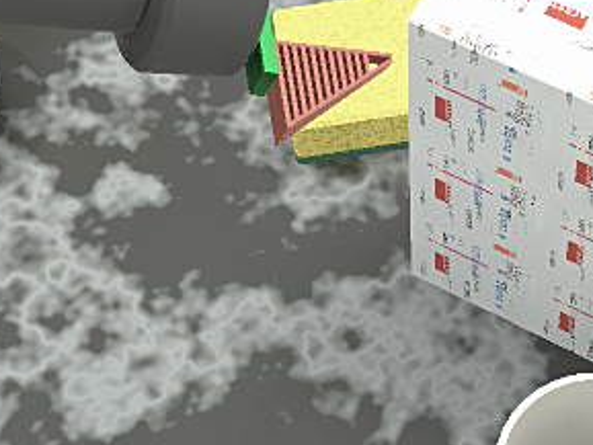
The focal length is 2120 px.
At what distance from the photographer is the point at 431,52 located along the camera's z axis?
0.865m

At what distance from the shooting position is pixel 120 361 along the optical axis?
1025mm

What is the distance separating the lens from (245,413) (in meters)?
1.007

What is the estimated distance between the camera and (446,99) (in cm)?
88.9

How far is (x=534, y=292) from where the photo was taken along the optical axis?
985 millimetres

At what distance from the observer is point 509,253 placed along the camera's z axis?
0.967 metres
